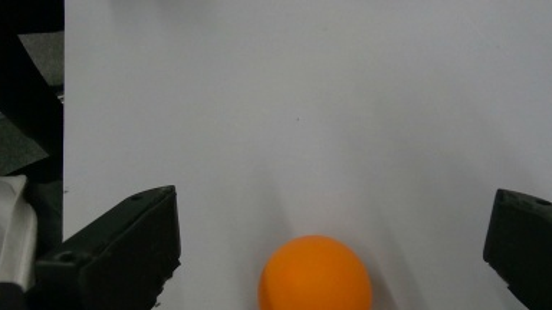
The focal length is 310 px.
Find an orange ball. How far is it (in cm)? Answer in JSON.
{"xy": [314, 289], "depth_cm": 9.7}
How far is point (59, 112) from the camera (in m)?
0.430
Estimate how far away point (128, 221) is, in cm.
6.8
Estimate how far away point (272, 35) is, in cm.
20.4
